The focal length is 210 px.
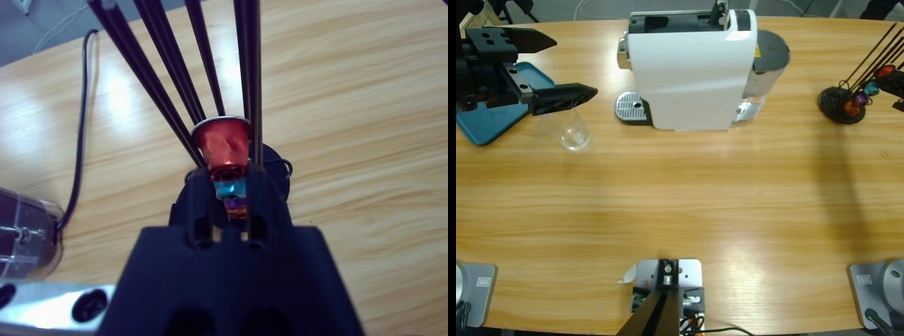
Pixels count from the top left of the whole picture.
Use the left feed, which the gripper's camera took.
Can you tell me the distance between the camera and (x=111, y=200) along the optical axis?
253mm

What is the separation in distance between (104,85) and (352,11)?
0.407 metres

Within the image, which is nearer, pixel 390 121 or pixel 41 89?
pixel 390 121

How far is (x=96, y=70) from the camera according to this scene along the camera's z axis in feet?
1.113

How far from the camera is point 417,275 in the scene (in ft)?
0.615

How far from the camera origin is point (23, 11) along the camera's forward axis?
1.956 m

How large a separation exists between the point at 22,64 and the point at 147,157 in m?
0.364

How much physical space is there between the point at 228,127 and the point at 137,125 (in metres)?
0.228

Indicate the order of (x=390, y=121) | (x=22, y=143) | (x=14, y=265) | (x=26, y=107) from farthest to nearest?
(x=26, y=107) → (x=22, y=143) → (x=390, y=121) → (x=14, y=265)

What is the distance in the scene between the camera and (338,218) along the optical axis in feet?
0.703

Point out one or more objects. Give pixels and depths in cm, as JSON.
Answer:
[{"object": "red capsule", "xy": [223, 146], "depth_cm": 10.4}]

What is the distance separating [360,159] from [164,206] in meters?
0.231

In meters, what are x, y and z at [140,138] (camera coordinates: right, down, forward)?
(-0.120, -0.054, 0.281)

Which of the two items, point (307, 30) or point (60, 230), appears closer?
point (60, 230)

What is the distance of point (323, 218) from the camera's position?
21.6cm

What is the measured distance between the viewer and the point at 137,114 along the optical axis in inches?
11.66

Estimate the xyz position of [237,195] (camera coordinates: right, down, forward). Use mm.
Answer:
(5, 11, 128)

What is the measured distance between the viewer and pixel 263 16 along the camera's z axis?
339mm
